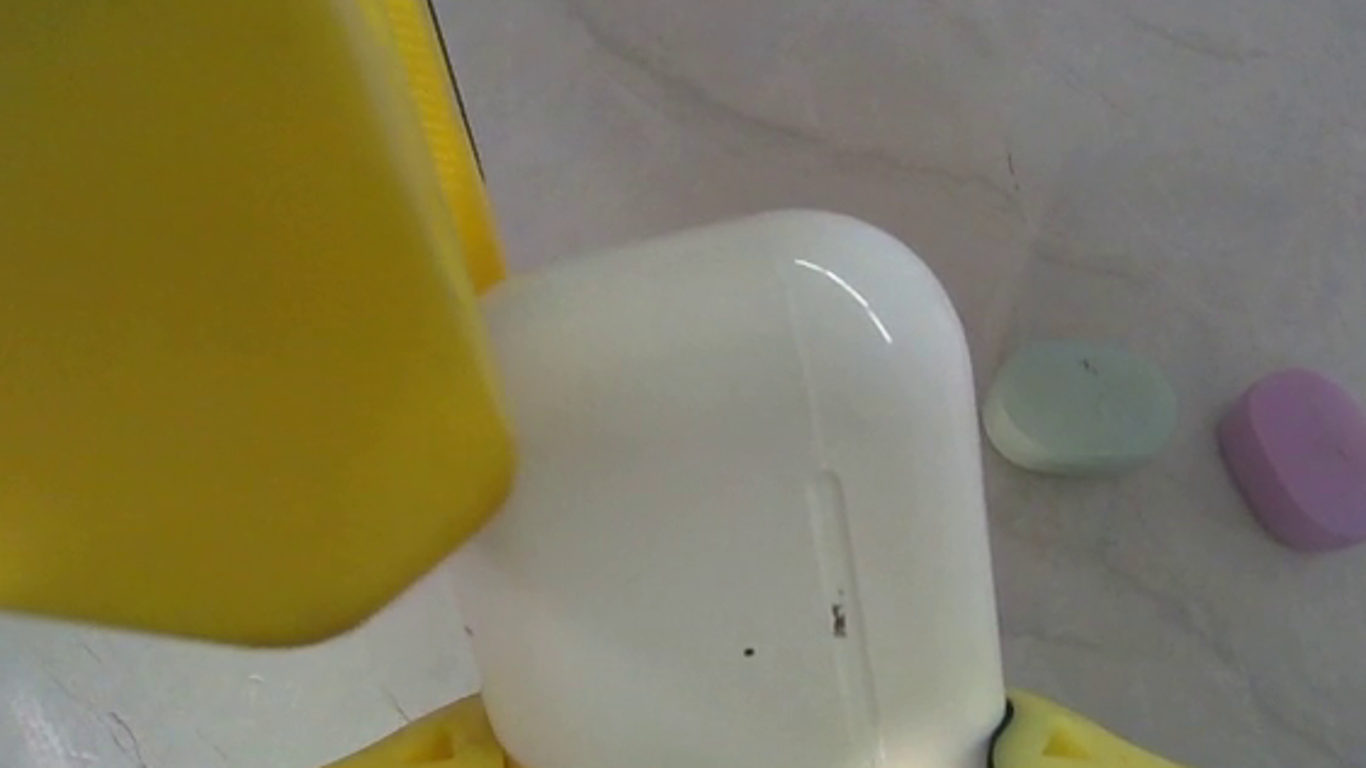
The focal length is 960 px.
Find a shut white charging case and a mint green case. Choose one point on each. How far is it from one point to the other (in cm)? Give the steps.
Shut white charging case: pixel (725, 543), depth ≈ 6.7 cm
Mint green case: pixel (1080, 407), depth ≈ 30.3 cm
Gap in the image plane ≈ 11.2 cm
Depth gap = 30.3 - 6.7 = 23.6 cm
Distance = √(gap in the image plane² + depth gap²) = √(11.2² + 23.6²) = 26.1 cm
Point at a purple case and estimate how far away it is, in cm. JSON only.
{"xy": [1311, 458], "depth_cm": 30.3}
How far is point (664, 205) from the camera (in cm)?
35.5
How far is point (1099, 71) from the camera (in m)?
0.400
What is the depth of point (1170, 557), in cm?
31.1
